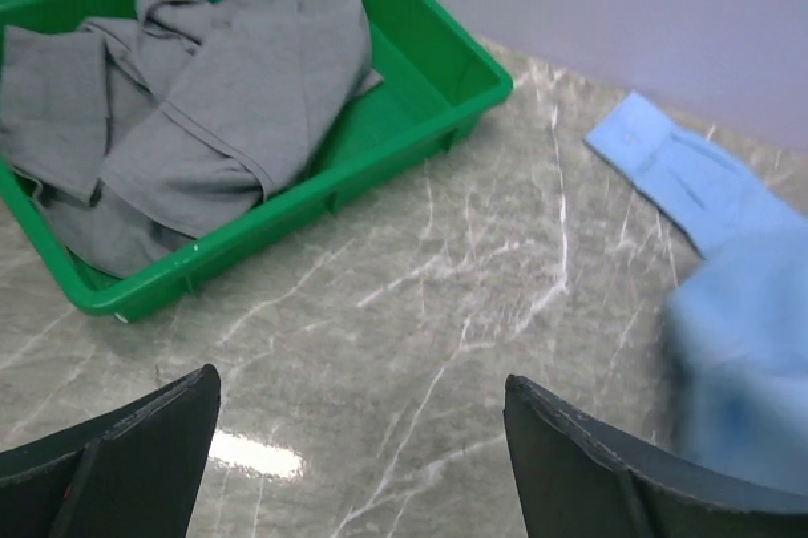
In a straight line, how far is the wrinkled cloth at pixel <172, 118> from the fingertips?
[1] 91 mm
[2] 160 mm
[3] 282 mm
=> 3
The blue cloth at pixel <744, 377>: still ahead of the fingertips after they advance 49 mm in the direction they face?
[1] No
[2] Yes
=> 2
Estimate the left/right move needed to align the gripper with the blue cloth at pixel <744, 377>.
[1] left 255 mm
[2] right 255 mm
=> 2
